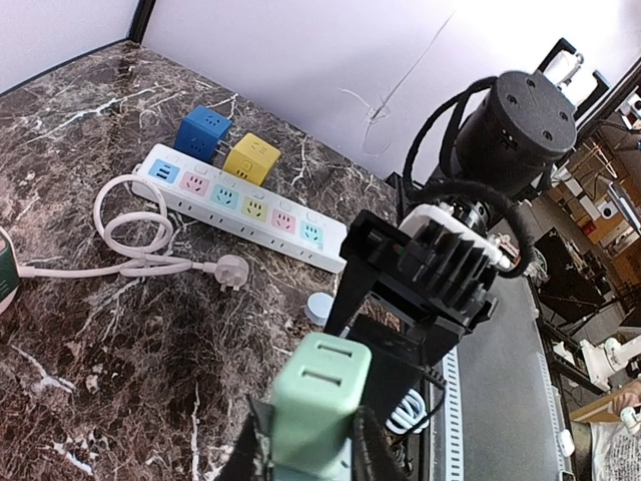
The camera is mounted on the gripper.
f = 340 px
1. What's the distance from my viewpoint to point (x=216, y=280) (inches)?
14.8 in
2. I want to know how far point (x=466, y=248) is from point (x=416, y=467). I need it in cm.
7.8 cm
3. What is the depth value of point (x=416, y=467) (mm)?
60 mm
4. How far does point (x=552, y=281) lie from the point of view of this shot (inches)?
108.7 in
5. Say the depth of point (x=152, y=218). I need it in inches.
13.3 in
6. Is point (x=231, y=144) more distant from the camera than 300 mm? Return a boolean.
True
